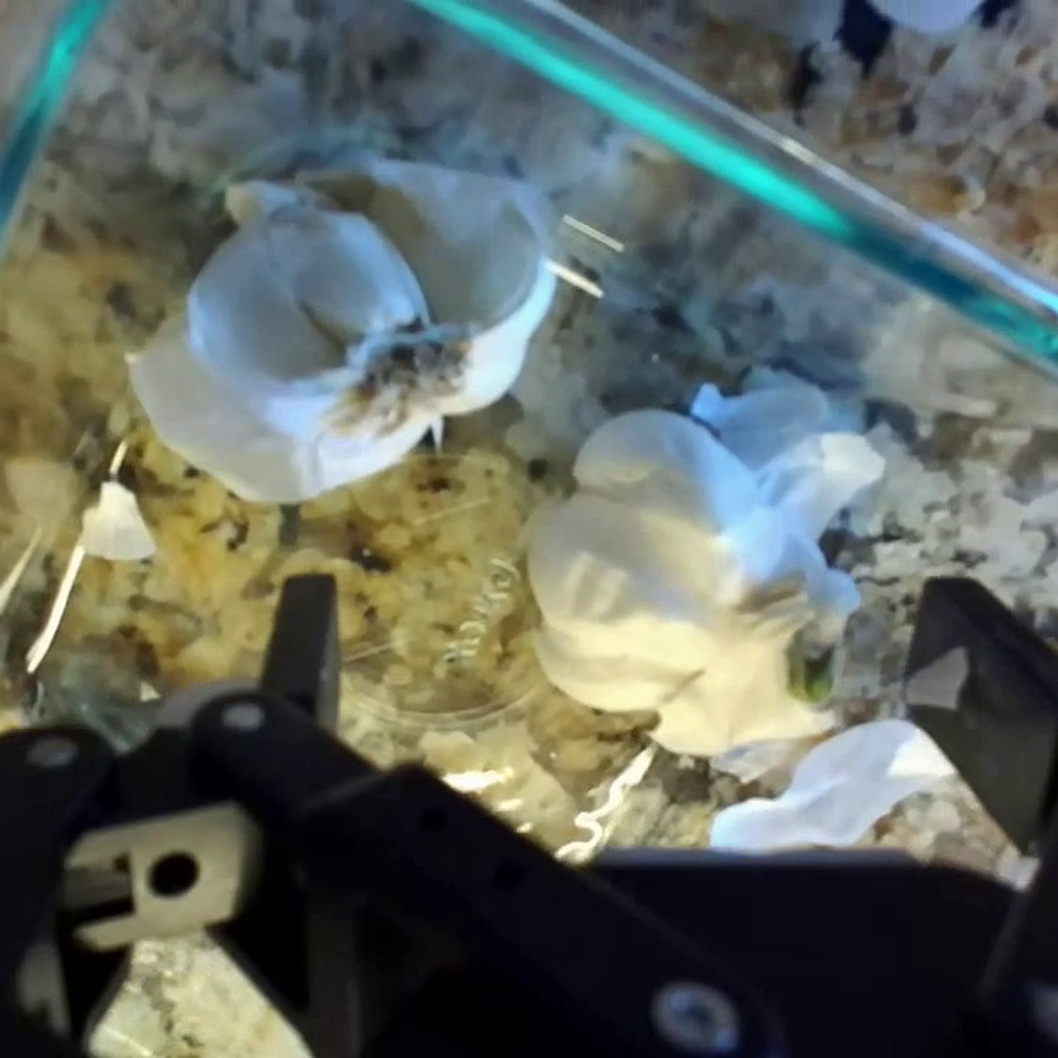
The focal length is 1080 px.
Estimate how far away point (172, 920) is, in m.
0.116
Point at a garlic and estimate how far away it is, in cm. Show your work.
Pixel: (347, 335)
Opposite edges: (249, 501), (437, 168)
Apparent size = √((437 − 249)² + (501 − 168)²) = 382 px
True size ≈ 5.7 cm
Distance from the camera = focal length × true size / apparent size = 1080 × 5.7 / 382 = 16.1 cm
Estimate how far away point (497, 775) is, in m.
0.206
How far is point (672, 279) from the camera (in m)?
0.182
